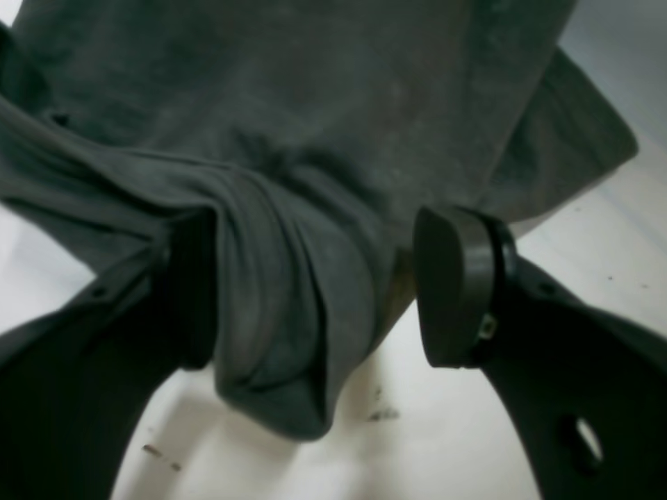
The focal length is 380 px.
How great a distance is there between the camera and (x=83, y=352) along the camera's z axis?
6.5 cm

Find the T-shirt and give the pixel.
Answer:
(267, 207)

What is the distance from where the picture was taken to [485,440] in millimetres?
167

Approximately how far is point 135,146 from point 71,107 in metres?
0.03

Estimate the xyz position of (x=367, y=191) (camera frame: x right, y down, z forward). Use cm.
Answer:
(1.3, -2.2, 14.5)

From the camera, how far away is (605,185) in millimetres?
149

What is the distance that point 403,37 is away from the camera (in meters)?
0.15

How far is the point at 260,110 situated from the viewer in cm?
14.9

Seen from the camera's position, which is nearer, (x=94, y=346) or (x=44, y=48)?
(x=94, y=346)

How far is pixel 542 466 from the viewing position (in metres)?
0.07

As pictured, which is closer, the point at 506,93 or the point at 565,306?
the point at 565,306

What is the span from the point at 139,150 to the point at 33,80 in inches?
2.12

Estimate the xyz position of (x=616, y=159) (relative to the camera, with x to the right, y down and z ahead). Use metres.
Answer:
(0.111, -0.035, 0.148)

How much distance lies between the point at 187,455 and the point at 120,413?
0.14 meters

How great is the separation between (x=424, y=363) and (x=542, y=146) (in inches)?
3.90

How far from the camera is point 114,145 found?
0.16 metres

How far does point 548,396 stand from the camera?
0.235ft
